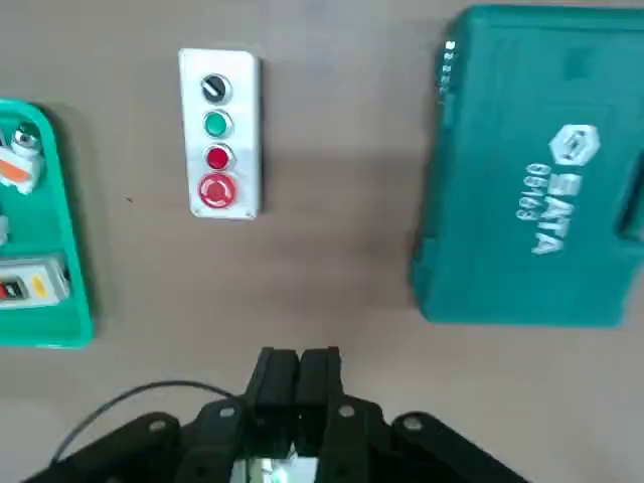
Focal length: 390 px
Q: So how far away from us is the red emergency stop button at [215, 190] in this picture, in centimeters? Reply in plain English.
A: It's 40.8cm away.
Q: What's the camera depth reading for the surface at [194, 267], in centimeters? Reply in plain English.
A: Estimated at 53.1cm.
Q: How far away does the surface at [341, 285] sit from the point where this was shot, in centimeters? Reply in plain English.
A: Estimated at 53.9cm.
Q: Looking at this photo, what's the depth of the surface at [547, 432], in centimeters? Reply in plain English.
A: Approximately 64.1cm.
